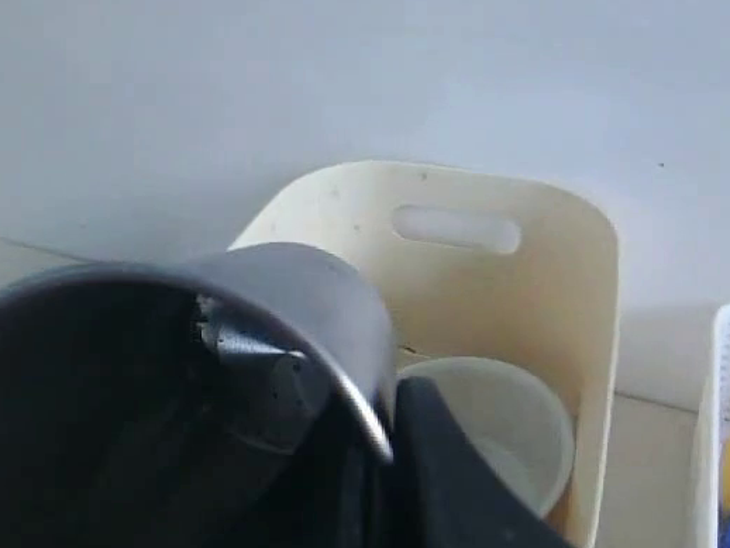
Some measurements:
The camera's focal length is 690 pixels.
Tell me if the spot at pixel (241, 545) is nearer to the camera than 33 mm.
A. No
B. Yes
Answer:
A
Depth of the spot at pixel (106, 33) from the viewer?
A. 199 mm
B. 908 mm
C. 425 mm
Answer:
C
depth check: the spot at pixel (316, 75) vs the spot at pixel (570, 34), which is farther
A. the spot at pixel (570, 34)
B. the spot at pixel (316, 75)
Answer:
B
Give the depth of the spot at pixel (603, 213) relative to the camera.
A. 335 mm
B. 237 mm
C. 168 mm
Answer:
A
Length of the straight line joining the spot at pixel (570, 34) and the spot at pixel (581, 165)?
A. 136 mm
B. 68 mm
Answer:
B
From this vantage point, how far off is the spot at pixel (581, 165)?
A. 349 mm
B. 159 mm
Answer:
A
